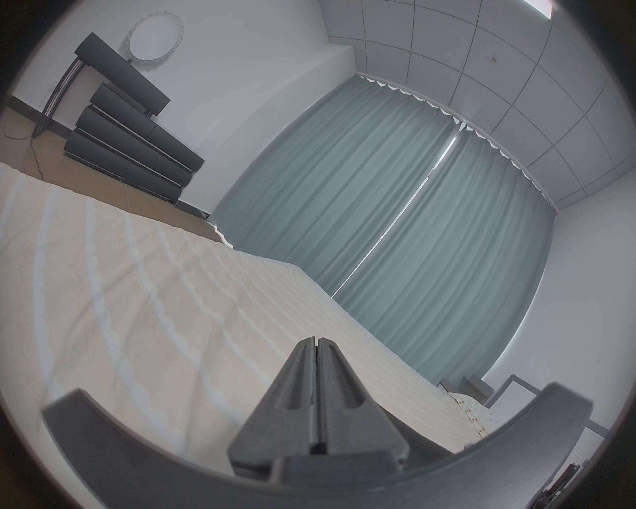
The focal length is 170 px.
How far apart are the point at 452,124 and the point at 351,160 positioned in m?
1.38

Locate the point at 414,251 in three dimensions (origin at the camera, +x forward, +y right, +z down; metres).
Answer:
(1.281, 0.788, -0.024)

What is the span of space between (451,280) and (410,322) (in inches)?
19.30

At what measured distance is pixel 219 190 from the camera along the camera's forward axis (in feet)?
5.58

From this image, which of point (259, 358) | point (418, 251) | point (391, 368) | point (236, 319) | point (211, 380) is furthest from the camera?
point (418, 251)

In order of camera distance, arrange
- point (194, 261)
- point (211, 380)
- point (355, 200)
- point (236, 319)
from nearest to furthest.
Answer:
point (211, 380) < point (236, 319) < point (194, 261) < point (355, 200)

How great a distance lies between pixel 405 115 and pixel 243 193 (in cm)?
203.2

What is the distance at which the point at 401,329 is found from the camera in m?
1.22

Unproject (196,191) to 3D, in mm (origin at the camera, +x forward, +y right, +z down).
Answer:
(1506, -1268, -662)

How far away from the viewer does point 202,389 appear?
0.13m

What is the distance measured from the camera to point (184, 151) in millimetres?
1141

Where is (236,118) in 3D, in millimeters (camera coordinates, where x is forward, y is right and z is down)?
(1296, -790, -1321)

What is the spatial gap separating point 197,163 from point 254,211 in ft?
2.45

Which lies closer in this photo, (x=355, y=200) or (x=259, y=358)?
(x=259, y=358)

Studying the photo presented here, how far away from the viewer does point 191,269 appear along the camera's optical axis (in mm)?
284

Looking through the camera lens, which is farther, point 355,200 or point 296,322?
point 355,200

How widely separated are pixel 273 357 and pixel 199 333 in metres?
0.13

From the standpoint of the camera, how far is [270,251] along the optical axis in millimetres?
1582

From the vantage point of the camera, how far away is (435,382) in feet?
3.59

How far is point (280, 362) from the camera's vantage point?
256 mm

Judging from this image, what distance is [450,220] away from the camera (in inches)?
49.03

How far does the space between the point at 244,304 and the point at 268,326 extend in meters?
0.07

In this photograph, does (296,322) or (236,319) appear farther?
(296,322)
